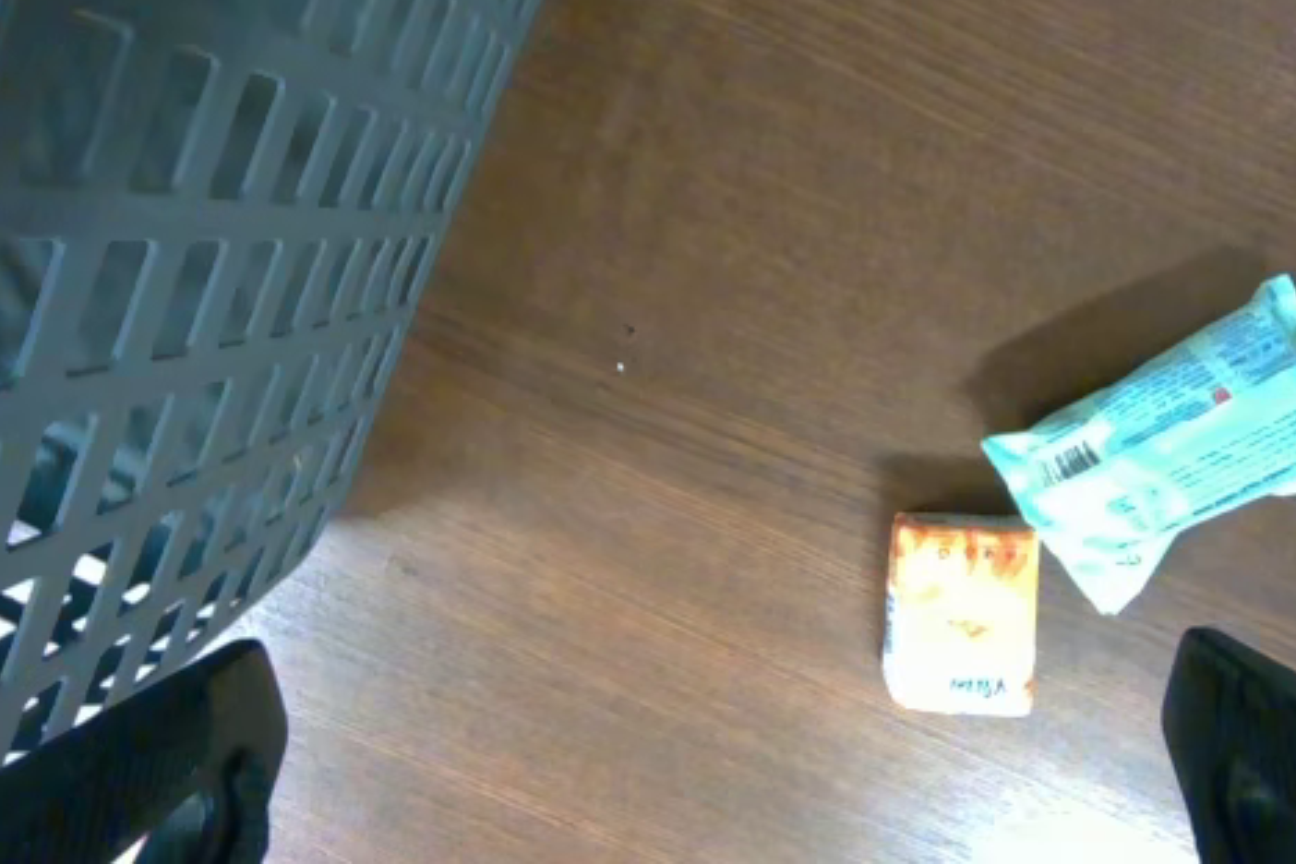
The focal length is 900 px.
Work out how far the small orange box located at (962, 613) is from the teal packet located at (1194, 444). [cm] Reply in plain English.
My estimate is 10.5 centimeters.
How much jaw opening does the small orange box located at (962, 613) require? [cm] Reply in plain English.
Around 5.8 centimeters, I'd say.
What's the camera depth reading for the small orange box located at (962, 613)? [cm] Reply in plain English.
34.5 centimeters.
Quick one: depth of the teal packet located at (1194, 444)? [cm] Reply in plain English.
It's 31.7 centimeters away.
